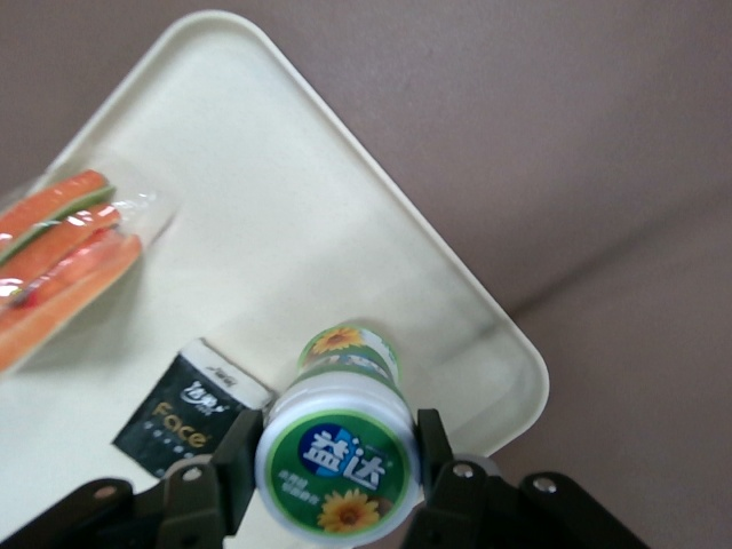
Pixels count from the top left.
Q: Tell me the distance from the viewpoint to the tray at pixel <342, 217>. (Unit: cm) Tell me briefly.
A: Close to 22.7cm.
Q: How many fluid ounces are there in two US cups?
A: There are 16 US fluid ounces in two US cups.
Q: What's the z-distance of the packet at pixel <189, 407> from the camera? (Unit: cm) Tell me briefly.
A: Estimated at 22.9cm.
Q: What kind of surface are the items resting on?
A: They are on a pale cream tray with rounded corners, which sits on a brownish surface.
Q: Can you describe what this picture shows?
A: Black gripper fingers sit on either side of a white and green container on a pale tray, with a small dark packet and a clear bag of orange and green sticks nearby.
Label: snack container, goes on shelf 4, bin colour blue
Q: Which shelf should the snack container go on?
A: Shelf 4
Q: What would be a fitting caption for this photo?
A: A robot gripper reaches around a white container with a green sunflower label.
